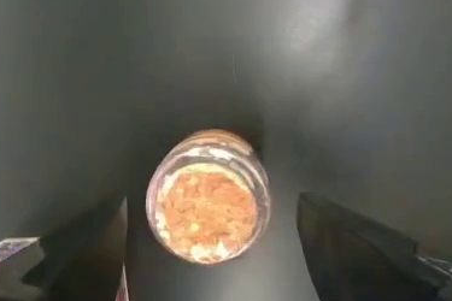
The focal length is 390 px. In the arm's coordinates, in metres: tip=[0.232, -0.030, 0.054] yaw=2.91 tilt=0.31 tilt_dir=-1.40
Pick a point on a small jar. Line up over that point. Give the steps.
Small jar: at (207, 201)
Going straight down, the gripper lands at: (214, 204)
Error right in the image ≈ -0.002 m
Error up in the image ≈ 0.001 m
Image right, in the arm's axes = (cos(yaw), sin(yaw)) = (cos(2.91), sin(2.91)) = (-0.973, 0.230)
Image up, in the arm's axes = (-sin(yaw), cos(yaw)) = (-0.230, -0.973)
Move = error right × image right + error up × image up = -0.002 × (-0.973, 0.230) + 0.001 × (-0.230, -0.973) = (0.002, -0.001) m
New position = tip + move = (0.232, -0.030) + (0.002, -0.001) = (0.234, -0.031) m
Distance to move = √(0.002² + (-0.001)²) = 0.002 m
Lined up already (within 0.02 m)? 0.002 < 0.02, so yes
